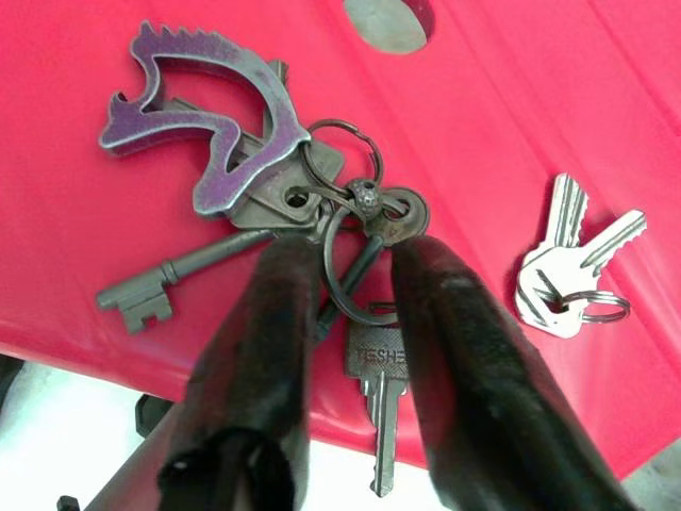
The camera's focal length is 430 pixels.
The spot at pixel (118, 52) to the spot at pixel (391, 18), how far? (in cm)

8.4

Can you tell how far the spot at pixel (391, 18) is from the camera? (in cm)

14.1

I need to know which of the spot at pixel (73, 366) and the spot at pixel (439, 320) is farther from the camera.

spot at pixel (73, 366)

Looking at this photo, what's the depth of the spot at pixel (46, 121)? (in cm)

11.2

What's the distance between the spot at pixel (73, 366) and the spot at pixel (171, 393)? (in cm)

2.4

How far back from the lens is the spot at pixel (460, 67)? (in cm)

14.0

